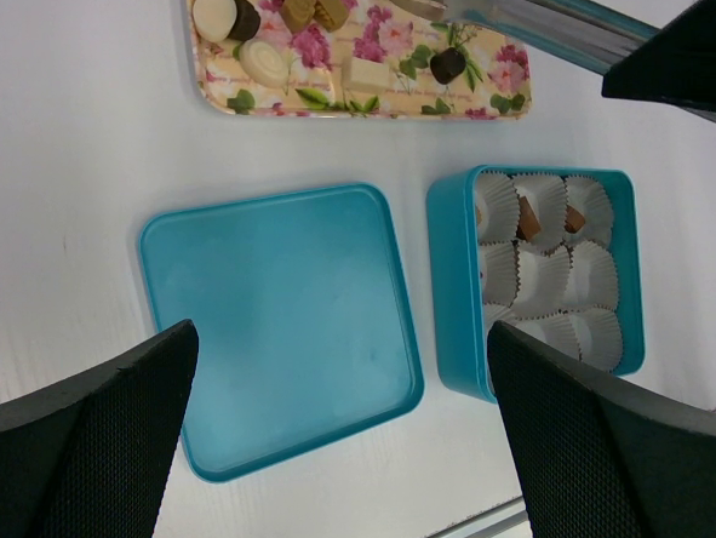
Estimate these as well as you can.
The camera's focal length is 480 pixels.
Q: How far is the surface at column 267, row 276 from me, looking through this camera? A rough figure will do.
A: Looks like 35 centimeters.
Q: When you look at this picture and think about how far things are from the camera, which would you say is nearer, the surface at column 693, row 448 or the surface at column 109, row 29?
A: Closer: the surface at column 693, row 448
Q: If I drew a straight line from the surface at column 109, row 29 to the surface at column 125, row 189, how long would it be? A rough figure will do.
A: Around 10 centimeters.
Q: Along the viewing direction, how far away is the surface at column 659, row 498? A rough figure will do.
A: The camera is 7 centimeters from the surface at column 659, row 498.
